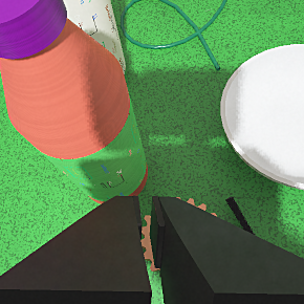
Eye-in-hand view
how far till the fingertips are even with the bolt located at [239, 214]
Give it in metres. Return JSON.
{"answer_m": 0.077}
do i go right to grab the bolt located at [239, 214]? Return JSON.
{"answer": true}
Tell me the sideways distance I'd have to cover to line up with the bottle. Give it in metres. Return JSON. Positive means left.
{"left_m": 0.031}
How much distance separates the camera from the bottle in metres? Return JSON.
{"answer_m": 0.098}
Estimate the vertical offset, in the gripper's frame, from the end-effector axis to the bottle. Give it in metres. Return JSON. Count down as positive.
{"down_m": -0.047}
